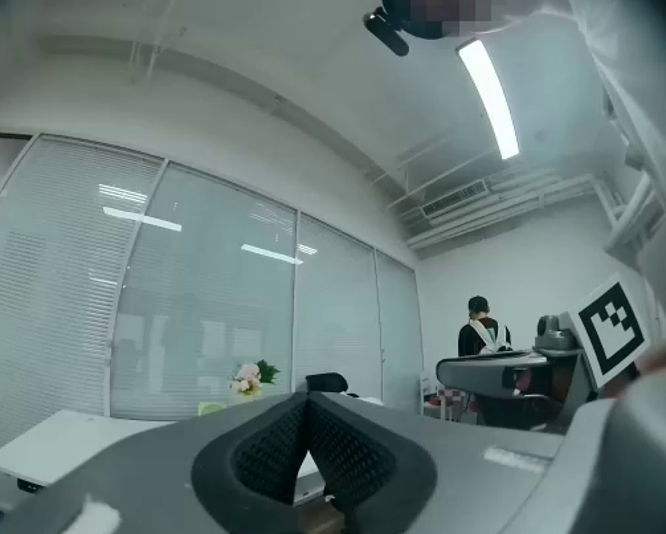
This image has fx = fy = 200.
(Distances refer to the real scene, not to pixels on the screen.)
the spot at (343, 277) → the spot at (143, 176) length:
1.760 metres
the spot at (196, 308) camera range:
0.935 metres
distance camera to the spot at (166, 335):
0.776 metres
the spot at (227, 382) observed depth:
0.905 metres
